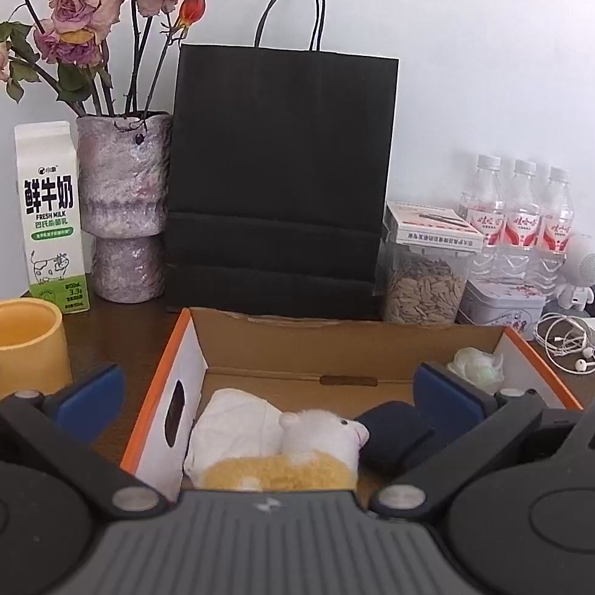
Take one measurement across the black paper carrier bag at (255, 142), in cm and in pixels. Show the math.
True size: about 24.9 cm
Endpoints: (172, 135), (389, 154)
Size in the image = sqrt((389 - 172)^2 + (154 - 135)^2) = 218 px
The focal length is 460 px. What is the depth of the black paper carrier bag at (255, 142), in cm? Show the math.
Distance from the camera = focal length * true size / size in the image = 460 * 24.9 / 218 = 52.5 cm
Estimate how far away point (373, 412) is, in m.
0.355
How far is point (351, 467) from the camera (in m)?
0.270
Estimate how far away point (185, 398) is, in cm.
35.7
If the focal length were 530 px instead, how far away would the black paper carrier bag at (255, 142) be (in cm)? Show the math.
Distance from the camera = focal length * true size / size in the image = 530 * 24.9 / 218 = 60.5 cm
